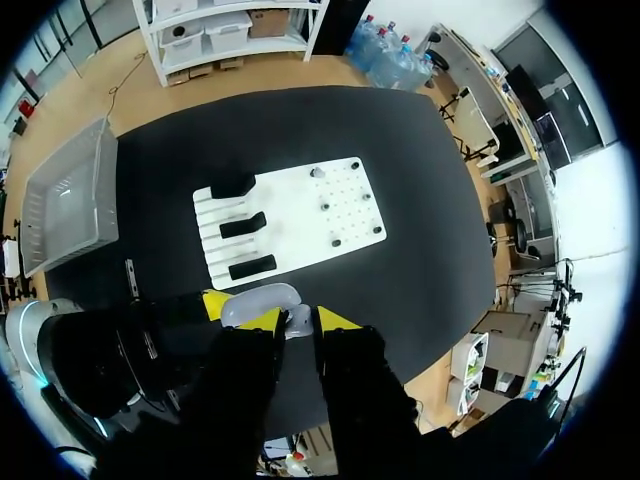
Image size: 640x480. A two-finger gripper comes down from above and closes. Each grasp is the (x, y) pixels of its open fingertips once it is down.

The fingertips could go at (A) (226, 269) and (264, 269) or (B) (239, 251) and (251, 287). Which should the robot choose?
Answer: B

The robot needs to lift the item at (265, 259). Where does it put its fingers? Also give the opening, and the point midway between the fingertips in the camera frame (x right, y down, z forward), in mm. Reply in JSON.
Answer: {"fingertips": [[248, 253], [256, 281]], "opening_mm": 42, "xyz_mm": [-77, 48, 290]}

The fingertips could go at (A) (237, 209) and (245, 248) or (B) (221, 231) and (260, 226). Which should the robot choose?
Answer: A

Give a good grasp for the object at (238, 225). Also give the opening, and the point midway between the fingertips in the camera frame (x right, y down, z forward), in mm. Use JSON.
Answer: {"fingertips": [[239, 214], [247, 242]], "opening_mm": 42, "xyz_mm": [-92, -7, 296]}

